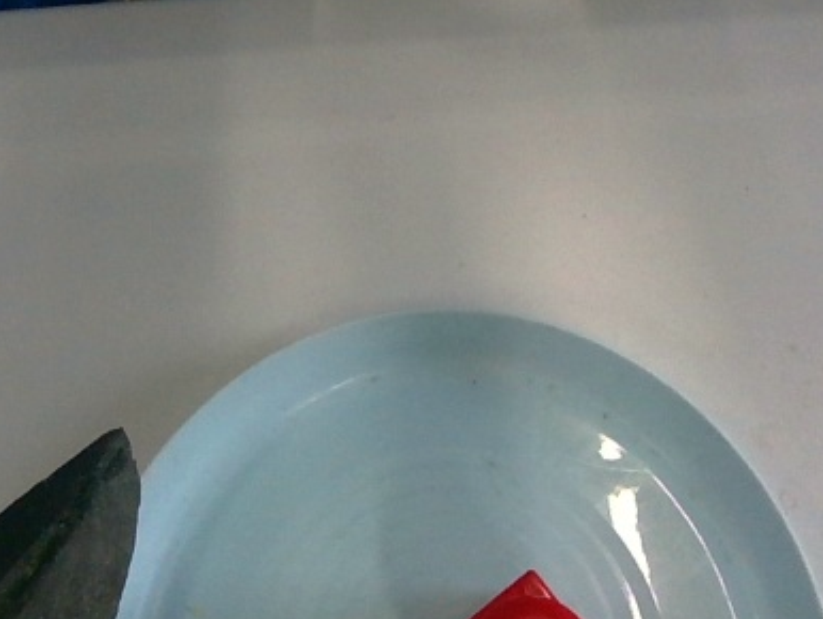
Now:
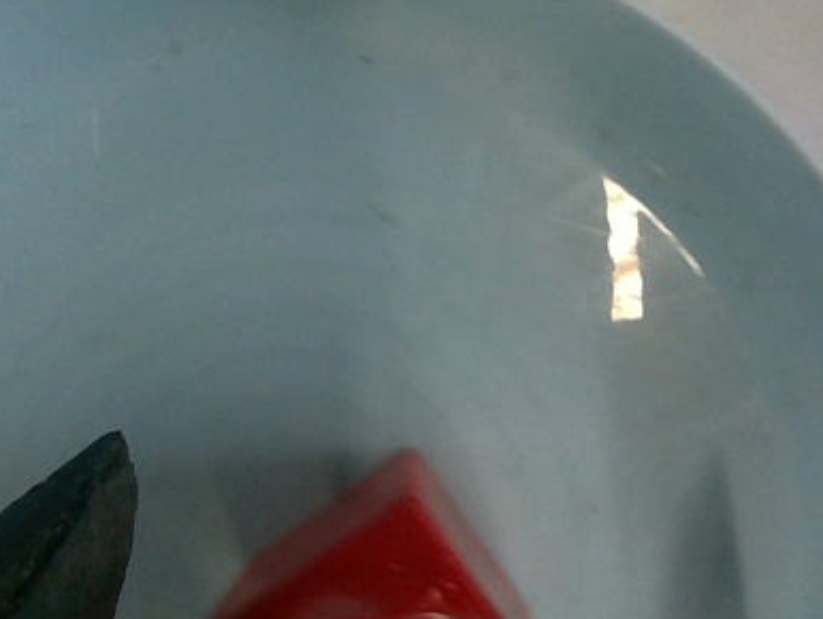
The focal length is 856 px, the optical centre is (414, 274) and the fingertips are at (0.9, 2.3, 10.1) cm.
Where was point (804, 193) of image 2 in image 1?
[711, 438]
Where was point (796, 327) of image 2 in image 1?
[721, 514]
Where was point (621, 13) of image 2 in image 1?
[607, 354]
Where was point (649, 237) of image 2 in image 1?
[634, 470]
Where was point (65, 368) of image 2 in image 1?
[317, 552]
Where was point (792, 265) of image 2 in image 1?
[712, 479]
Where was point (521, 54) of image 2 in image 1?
[556, 375]
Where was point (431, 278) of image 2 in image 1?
[518, 495]
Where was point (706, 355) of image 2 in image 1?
[676, 534]
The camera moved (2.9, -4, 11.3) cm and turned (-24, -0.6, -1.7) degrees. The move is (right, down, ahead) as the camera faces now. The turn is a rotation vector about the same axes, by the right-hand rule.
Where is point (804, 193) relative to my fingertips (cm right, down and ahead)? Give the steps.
Match in image 1: (711, 438)
Lens distortion: small
Without the rotation = (711, 438) rotated by (24, 0.6, 1.7) degrees = (724, 83)
Parallax in y = 83 - 193 = -110 px
Pixels from centre = 83 - 274 = -191 px
Depth = (focal length × move down - pixels from centre × move ahead) / parallax = (856 × (-4) - (-191) × 11.3) / (-110) = (-3424 - (-2158.3)) / (-110) = -1265.7 / (-110) = 11.5 cm
Right of the camera = (x - centre x) × depth / focal length = (804 - 414) × 11.5 / 856 = 5.2 cm
Down from the camera = (y - centre y) × depth / focal length = (193 - 274) × 11.5 / 856 = -1.1 cm
Offset = (right, down, depth) - fingertips = (5.2, -1.1, 11.5) - (0.9, 2.3, 10.1) = (4.3, -3.4, 1.4) cm
Between the fingers? no
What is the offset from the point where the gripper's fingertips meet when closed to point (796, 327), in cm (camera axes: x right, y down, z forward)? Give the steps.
Match in image 1: (721, 514)
Lens distortion: small
Without the rotation = (721, 514) rotated by (24, 0.6, 1.7) degrees = (720, 158)
Parallax in y = 158 - 327 = -169 px
Pixels from centre = 158 - 274 = -116 px
Depth = (focal length × move down - pixels from centre × move ahead) / parallax = (856 × (-4) - (-116) × 11.3) / (-169) = (-3424 - (-1310.8)) / (-169) = -2113.2 / (-169) = 12.5 cm
Right of the camera = (x - centre x) × depth / focal length = (796 - 414) × 12.5 / 856 = 5.6 cm
Down from the camera = (y - centre y) × depth / focal length = (327 - 274) × 12.5 / 856 = 0.8 cm
Offset = (right, down, depth) - fingertips = (5.6, 0.8, 12.5) - (0.9, 2.3, 10.1) = (4.7, -1.5, 2.4) cm
Between the fingers? no
